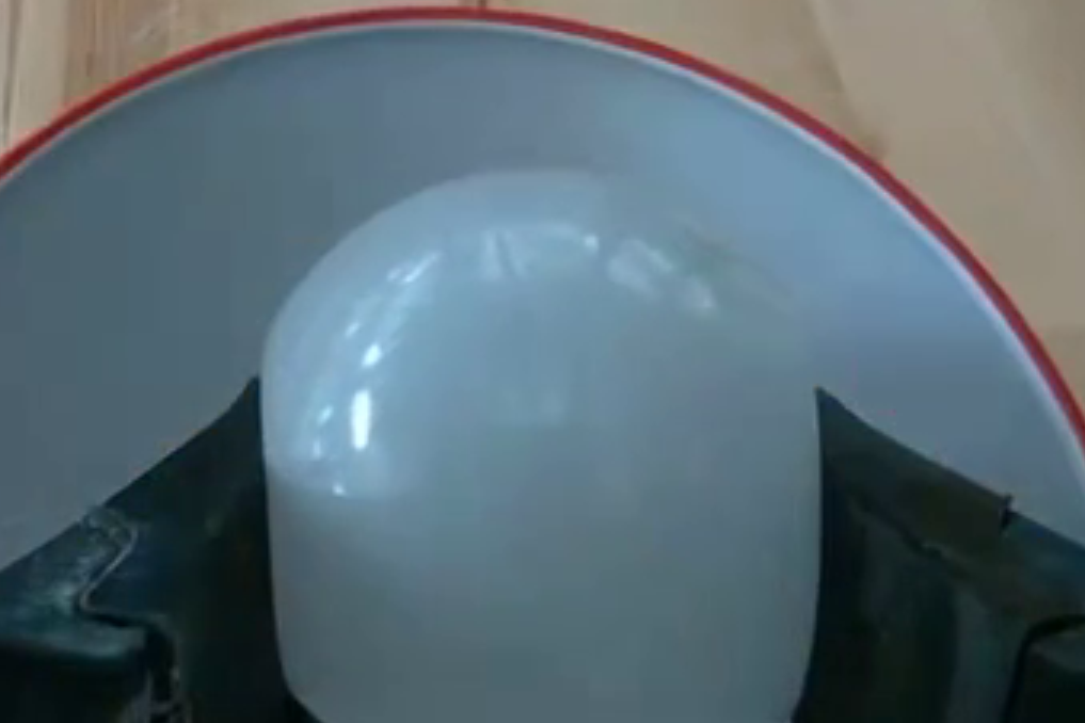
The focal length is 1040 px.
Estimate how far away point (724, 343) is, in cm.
8.4
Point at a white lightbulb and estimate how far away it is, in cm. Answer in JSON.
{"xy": [545, 433], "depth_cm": 8.0}
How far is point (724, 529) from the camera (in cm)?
8.1
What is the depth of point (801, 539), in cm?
8.2
